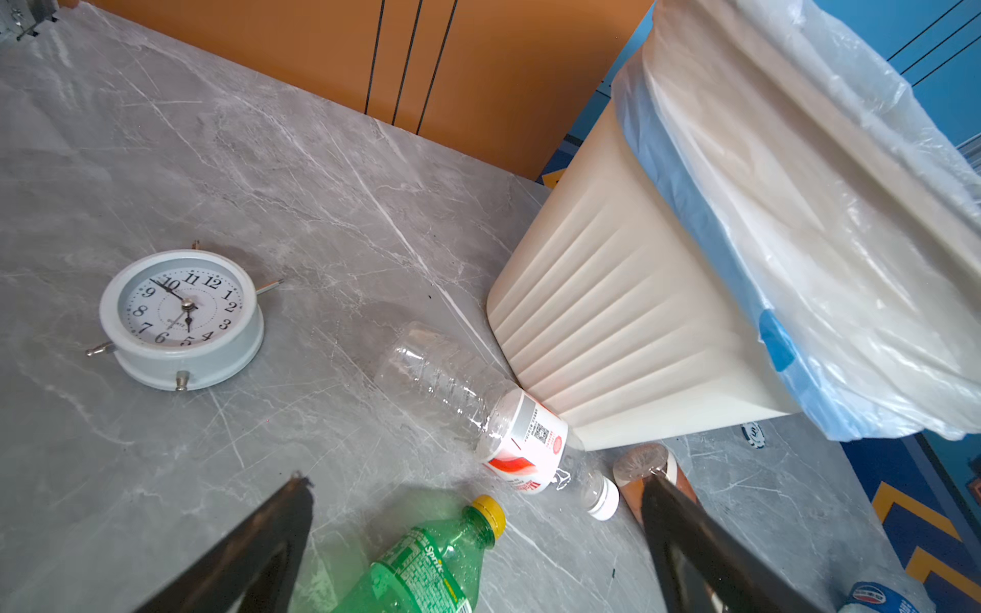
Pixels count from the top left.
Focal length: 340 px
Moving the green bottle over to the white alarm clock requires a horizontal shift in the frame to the left.
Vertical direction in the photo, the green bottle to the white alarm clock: up.
